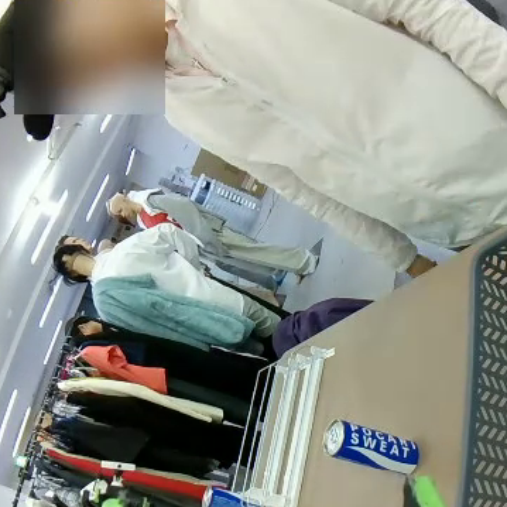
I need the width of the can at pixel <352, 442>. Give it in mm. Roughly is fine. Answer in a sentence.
The true width of the can at pixel <352, 442> is 50 mm.
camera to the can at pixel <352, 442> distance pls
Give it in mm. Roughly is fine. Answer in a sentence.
The estimated depth of the can at pixel <352, 442> from the camera is 649 mm.
